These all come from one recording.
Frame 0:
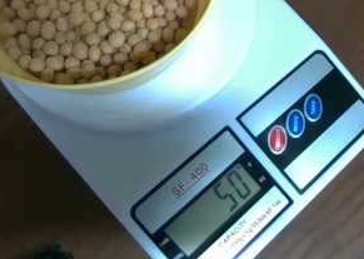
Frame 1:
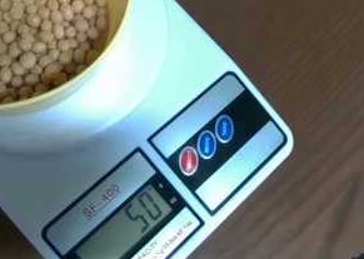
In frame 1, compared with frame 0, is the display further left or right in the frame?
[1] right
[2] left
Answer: [2]
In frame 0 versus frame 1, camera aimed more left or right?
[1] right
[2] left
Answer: [2]
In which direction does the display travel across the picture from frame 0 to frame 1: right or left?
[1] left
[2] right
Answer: [1]
